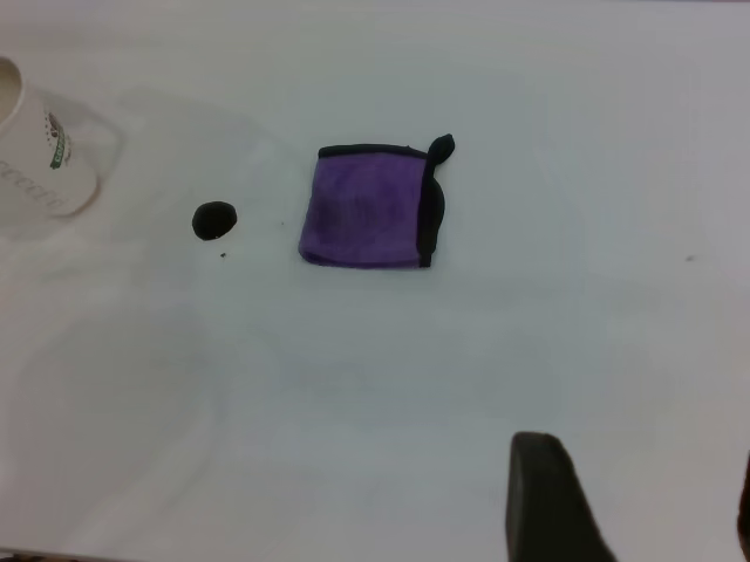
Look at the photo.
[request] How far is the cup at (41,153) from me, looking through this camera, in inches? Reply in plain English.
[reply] The cup at (41,153) sits 22in from the camera.
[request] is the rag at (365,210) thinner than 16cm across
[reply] yep
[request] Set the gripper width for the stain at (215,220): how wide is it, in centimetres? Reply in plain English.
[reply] The width of the stain at (215,220) is 4cm.
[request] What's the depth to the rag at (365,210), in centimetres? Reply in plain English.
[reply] From where the picture was taken, the rag at (365,210) is about 60cm away.
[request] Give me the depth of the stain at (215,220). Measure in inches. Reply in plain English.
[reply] The stain at (215,220) lies at roughly 24in from the camera.
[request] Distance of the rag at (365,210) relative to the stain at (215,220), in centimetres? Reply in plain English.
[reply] The stain at (215,220) and the rag at (365,210) sit about 13cm from each other.
